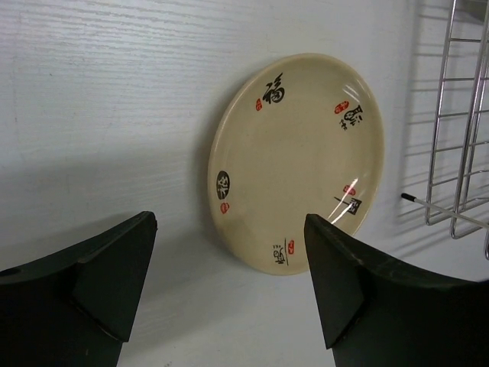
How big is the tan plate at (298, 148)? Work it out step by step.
Real size ~ 15.0 cm
Edges: (260, 270), (331, 57)
Apparent size = sqrt((331 - 260)**2 + (270 - 57)**2) = 225 px
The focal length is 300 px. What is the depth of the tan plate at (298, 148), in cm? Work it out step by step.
Distance = focal length * real size / apparent size = 300 * 15.0 / 225 = 20.0 cm
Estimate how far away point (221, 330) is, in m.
0.223
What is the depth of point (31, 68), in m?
0.135
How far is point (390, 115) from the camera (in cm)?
25.9
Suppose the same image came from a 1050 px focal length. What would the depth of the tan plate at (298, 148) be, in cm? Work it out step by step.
Distance = focal length * real size / apparent size = 1050 * 15.0 / 225 = 70.0 cm
